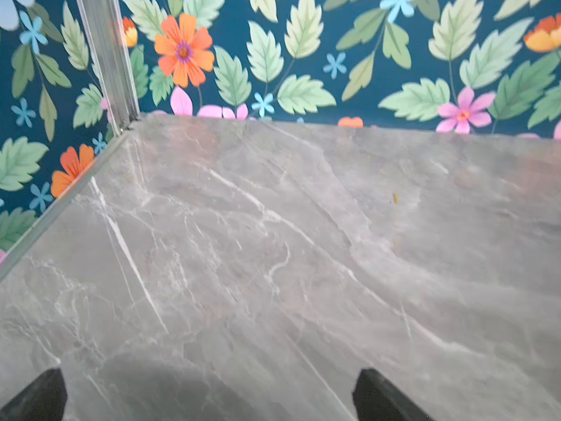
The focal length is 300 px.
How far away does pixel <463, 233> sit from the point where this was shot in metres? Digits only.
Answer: 0.291
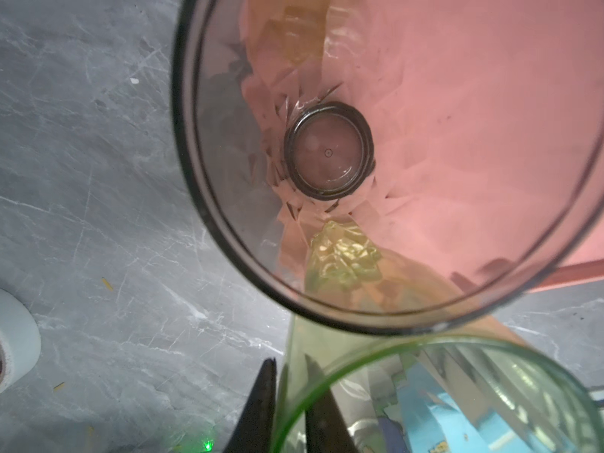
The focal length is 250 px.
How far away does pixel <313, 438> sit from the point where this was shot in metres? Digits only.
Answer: 0.063
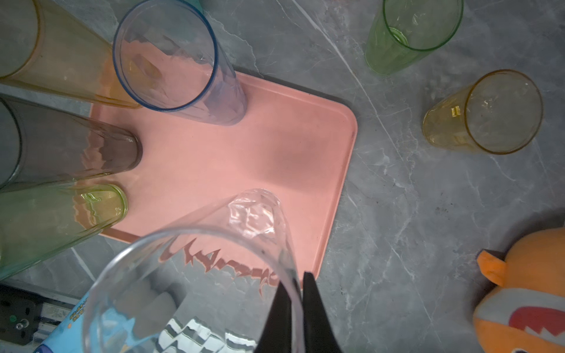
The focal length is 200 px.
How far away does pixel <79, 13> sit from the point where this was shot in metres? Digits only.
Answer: 0.295
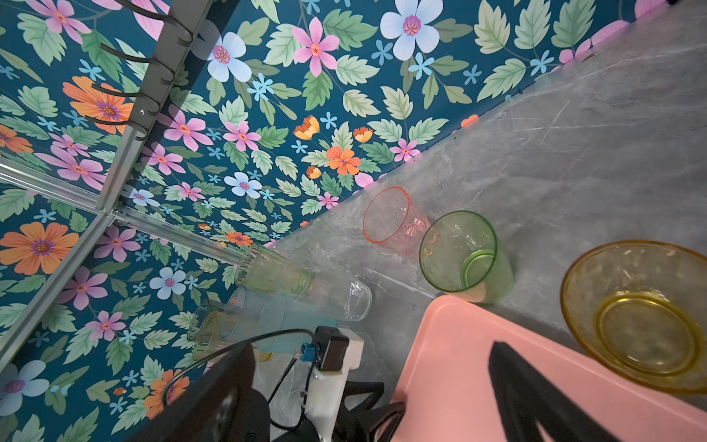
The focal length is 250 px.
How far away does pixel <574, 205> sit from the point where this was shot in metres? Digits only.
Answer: 0.279
